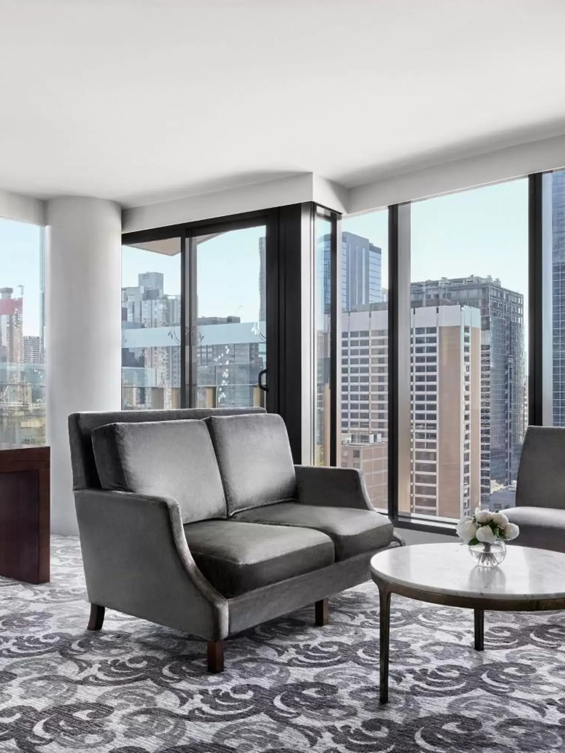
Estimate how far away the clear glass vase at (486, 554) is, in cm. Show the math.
Edges: (468, 551), (506, 549)
Actual size ~ 14.4 cm
Size in pixels = sqrt((506 - 468)**2 + (551 - 549)**2) = 38 px
Focal length ~ 700 px
Distance from the camera = focal length * actual size / size in pixels = 700 * 14.4 / 38 = 265.3 cm
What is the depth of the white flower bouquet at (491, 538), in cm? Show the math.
Edges: (460, 520), (505, 557)
Actual size ~ 21.8 cm
Size in pixels = sqrt((505 - 460)**2 + (557 - 520)**2) = 58 px
Distance from the camera = focal length * actual size / size in pixels = 700 * 21.8 / 58 = 263.1 cm
